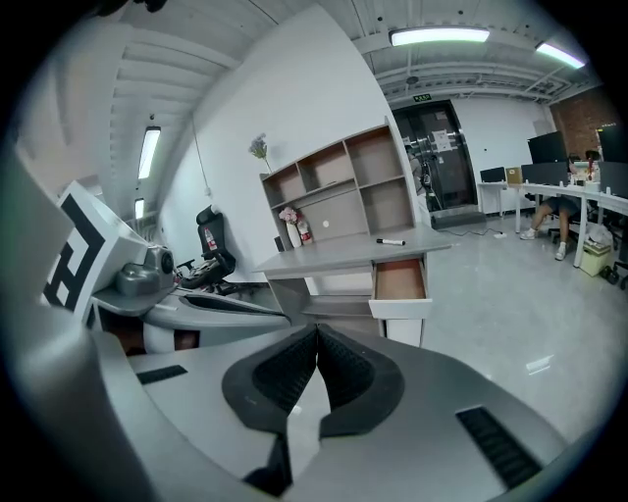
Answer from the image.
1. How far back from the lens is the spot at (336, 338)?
78 mm
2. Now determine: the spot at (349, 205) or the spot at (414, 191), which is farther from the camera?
the spot at (349, 205)
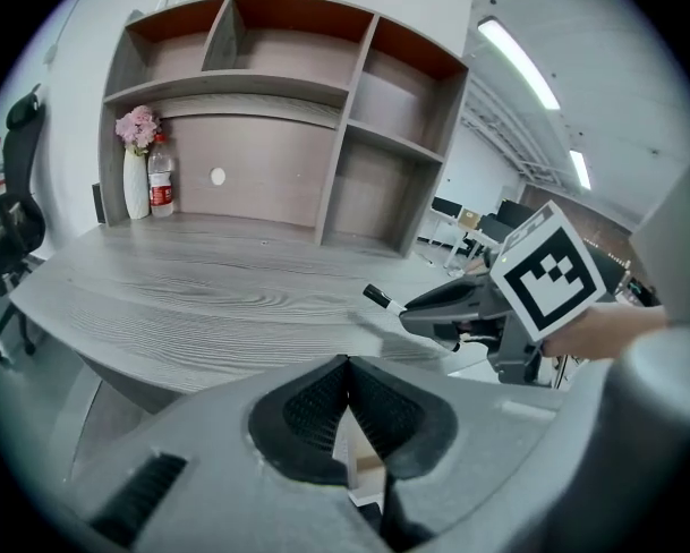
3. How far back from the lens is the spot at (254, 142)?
336 mm
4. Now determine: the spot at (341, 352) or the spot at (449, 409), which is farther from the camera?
the spot at (341, 352)
